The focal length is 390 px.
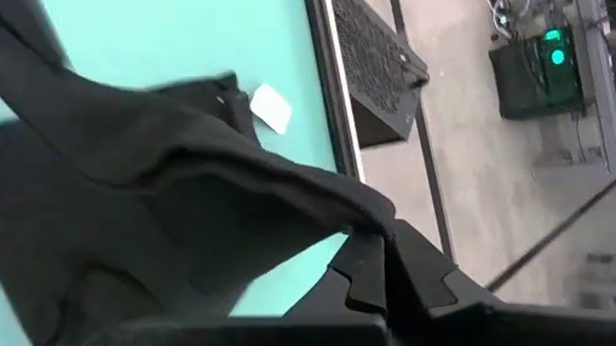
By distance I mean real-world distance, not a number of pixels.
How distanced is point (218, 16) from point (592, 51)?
2.623 m

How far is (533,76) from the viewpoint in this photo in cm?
247.6

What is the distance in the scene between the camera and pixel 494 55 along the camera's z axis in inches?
102.59

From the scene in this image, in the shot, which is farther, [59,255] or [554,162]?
[554,162]

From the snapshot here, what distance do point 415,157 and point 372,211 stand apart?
2.041 m

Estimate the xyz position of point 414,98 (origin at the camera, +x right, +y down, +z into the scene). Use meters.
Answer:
(0.279, -0.194, 1.009)

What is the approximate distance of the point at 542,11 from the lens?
2.476 meters

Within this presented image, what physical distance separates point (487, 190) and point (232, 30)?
2454 mm

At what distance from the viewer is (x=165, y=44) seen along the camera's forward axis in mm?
365

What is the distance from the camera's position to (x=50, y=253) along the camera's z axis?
298 millimetres

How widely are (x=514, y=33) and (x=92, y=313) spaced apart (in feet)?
9.896

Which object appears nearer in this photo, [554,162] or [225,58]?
[225,58]

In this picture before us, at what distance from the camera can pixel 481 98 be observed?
98.95 inches

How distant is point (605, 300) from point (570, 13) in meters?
2.511

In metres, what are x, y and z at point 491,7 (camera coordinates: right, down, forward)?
(1.283, -1.151, 2.631)

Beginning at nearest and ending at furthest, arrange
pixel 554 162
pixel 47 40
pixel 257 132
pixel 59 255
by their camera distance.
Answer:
pixel 47 40 < pixel 59 255 < pixel 257 132 < pixel 554 162

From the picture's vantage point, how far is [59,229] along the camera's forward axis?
0.301 metres

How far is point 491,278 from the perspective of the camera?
2457 mm

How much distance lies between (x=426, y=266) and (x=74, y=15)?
35.6cm

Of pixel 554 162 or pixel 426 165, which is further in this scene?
pixel 554 162

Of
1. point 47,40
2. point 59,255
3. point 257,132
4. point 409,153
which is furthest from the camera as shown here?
point 409,153

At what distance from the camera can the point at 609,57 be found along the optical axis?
2229 millimetres

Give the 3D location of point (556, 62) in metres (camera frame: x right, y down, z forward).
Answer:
(1.572, -0.702, 2.364)
